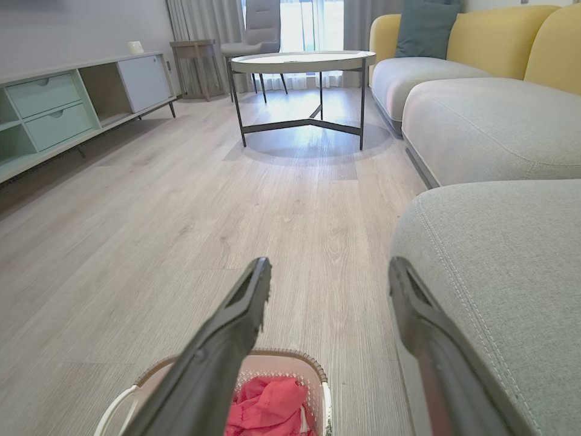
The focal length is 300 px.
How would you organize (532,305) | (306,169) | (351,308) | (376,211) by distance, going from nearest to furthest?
(532,305) → (351,308) → (376,211) → (306,169)

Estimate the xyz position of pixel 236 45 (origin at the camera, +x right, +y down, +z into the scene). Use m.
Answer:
(-0.586, -1.924, 3.400)

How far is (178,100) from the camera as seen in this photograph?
363.4cm

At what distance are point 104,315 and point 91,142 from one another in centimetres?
203.3

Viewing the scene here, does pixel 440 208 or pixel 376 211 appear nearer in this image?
pixel 440 208

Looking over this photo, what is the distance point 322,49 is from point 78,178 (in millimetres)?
3205

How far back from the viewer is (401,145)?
5.606 feet

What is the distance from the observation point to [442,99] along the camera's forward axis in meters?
1.14

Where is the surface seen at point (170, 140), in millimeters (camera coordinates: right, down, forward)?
(-840, -551, 2230)

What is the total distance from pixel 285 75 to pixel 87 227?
3.10 meters

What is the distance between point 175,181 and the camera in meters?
1.56

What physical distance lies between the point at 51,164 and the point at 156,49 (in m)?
2.11

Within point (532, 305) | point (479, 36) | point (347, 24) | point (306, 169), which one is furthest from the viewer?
point (347, 24)

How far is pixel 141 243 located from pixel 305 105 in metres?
2.17

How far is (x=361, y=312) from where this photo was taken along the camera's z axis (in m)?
0.72

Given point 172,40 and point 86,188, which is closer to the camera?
point 86,188

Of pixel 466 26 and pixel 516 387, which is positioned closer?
pixel 516 387

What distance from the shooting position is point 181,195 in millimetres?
1425

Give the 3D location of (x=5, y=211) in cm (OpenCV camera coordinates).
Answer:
(-131.8, -3.3, 151.8)

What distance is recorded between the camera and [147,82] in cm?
239.7

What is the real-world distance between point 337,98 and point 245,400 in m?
2.96

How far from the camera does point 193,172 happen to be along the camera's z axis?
164.0 centimetres

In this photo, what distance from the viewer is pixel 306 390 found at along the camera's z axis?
0.47 metres
